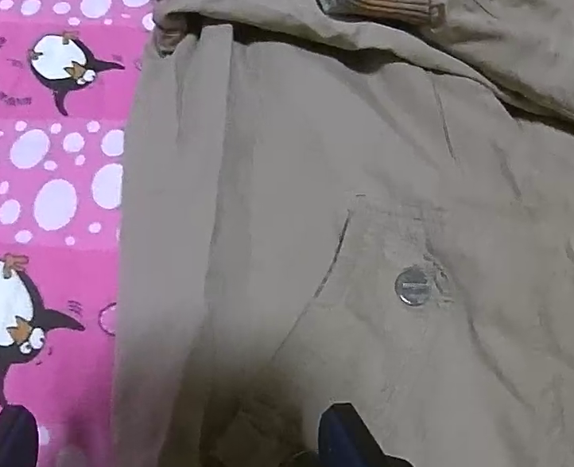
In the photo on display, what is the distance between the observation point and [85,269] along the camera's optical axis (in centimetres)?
18.0

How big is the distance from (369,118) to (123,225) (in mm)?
122

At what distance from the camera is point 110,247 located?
0.188m

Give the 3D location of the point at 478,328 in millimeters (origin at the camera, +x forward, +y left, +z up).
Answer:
(186, -79, -36)

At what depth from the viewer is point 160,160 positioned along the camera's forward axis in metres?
0.190

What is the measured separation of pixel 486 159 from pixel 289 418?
0.150 meters

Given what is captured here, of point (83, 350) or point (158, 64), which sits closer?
point (83, 350)

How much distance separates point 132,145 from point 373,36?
0.135 metres

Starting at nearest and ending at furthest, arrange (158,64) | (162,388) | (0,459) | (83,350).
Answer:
(0,459) < (162,388) < (83,350) < (158,64)

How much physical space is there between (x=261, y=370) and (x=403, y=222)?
0.087 meters

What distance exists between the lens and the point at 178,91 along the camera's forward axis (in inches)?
8.18

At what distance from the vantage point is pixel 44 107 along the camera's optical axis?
21.3cm

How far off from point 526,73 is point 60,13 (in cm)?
26.3

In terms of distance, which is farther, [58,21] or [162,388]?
[58,21]

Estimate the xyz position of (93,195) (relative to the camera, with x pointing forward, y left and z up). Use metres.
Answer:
(0.196, 0.081, 0.017)

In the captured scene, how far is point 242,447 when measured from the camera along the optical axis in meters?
0.145

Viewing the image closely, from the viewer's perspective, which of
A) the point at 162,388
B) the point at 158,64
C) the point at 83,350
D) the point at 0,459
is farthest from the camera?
the point at 158,64

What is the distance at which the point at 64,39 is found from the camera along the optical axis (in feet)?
0.764

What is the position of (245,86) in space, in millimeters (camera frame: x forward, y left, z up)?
(219, 17, 68)

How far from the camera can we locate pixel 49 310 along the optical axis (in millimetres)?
169

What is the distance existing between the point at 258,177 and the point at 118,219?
0.197ft

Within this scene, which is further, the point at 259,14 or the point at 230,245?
the point at 259,14

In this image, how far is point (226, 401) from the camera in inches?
5.93
